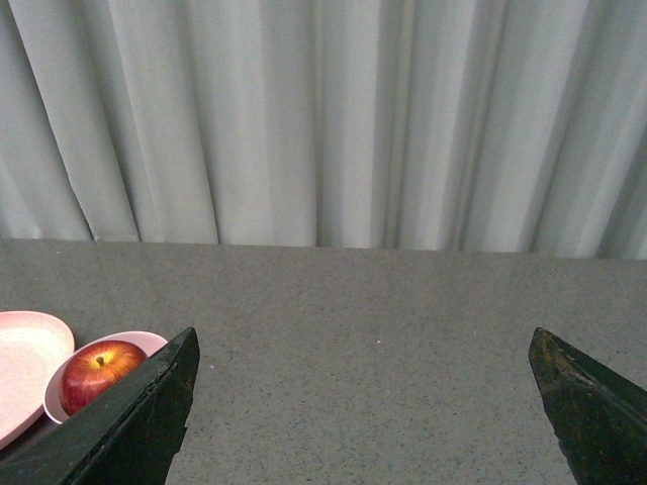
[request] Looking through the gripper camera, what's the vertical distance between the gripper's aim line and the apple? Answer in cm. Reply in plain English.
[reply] In the tool frame, the up-or-down offset from the tool line to the apple is 21 cm down.
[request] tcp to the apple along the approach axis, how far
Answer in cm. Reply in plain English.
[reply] Along the tool axis, the apple sits beyond the tool tip by 19 cm.
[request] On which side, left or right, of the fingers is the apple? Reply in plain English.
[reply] Compared with the jaws, the apple is off to the left.
